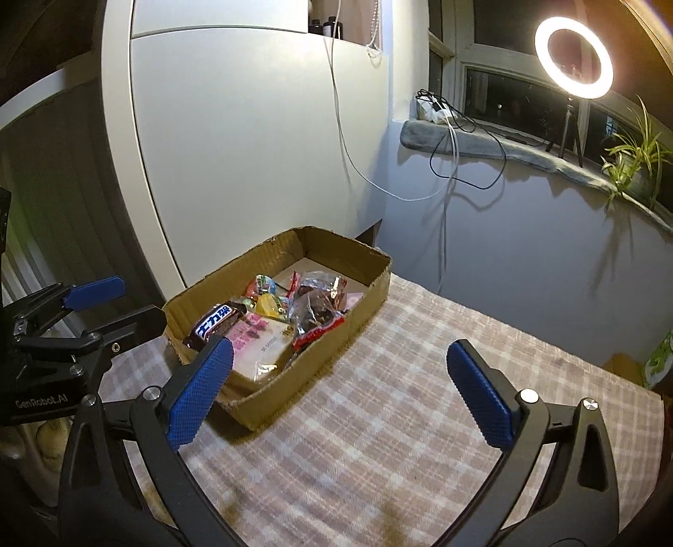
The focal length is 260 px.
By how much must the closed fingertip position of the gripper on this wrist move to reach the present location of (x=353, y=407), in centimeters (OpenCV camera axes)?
(1.4, 10.5, 10.4)

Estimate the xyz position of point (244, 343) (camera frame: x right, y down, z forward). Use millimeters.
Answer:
(-94, 77, 239)

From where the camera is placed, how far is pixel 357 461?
18.5cm

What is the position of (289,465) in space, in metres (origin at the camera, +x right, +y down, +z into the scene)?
(-0.044, 0.179, 0.181)

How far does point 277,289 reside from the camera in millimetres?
371

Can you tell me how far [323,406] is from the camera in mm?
234

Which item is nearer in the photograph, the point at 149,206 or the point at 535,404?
the point at 535,404

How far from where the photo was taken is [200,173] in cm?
31.3

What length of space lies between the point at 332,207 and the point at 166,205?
384 mm

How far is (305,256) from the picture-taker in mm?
432

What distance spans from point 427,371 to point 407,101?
0.756 meters

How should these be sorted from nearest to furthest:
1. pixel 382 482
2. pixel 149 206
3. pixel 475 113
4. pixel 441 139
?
1. pixel 382 482
2. pixel 149 206
3. pixel 441 139
4. pixel 475 113

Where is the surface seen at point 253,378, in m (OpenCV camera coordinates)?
(-0.079, 0.103, 0.215)

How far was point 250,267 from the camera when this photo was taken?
1.159 feet

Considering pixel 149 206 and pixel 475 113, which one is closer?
pixel 149 206

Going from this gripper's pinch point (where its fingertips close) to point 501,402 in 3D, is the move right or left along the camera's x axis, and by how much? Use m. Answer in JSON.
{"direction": "right", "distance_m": 0.050}

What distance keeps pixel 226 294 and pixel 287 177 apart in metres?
0.246

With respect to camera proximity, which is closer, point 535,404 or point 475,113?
point 535,404

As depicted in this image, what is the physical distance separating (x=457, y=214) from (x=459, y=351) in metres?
0.662

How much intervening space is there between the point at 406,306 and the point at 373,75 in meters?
0.556

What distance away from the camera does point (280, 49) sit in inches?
12.16

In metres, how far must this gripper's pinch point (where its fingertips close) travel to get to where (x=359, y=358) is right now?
0.167

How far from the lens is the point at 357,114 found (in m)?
0.533

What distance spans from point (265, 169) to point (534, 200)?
0.622 m

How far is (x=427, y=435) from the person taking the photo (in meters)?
0.202

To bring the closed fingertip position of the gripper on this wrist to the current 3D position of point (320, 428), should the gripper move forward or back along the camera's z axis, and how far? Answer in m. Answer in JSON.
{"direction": "forward", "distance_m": 0.084}

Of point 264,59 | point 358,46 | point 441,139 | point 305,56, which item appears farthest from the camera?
point 441,139
